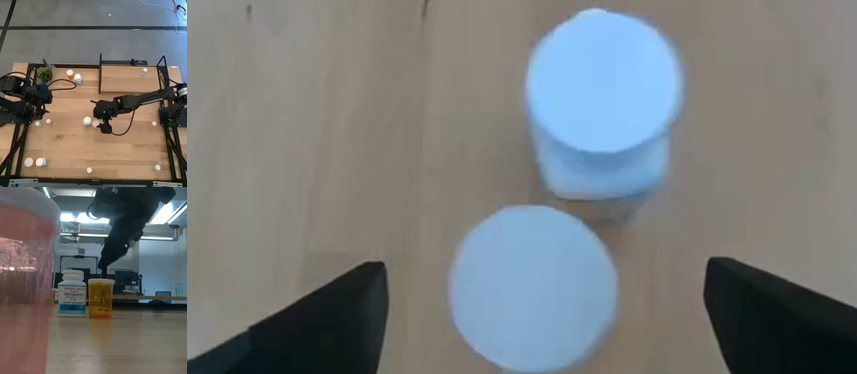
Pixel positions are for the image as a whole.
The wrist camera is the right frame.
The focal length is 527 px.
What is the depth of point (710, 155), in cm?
20.9
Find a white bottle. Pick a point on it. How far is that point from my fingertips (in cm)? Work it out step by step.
Where the fingertips would meet: at (553, 286), depth ≈ 10.9 cm
White bottle: at (602, 86), depth ≈ 13.3 cm
Forward = object depth − fingertip depth = 13.3 − 10.9 = 2.4 cm
Right of the fingertips ≈ 1.5 cm
Down from the fingertips ≈ -4.7 cm
Straight-line distance = √(forward² + right² + down²) = √(2.4² + 1.5² + (-4.7)²) = 5.5 cm
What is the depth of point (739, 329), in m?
0.095
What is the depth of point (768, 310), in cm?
8.6
